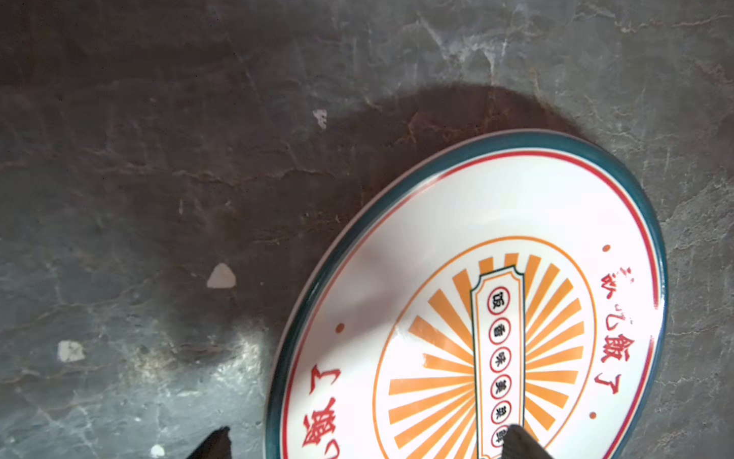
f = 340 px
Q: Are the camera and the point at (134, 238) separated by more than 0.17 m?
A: no
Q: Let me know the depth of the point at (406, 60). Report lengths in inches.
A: approx. 4.8 in
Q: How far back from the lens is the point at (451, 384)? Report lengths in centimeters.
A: approx. 13.7 cm
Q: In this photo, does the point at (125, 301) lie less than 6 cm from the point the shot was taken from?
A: no
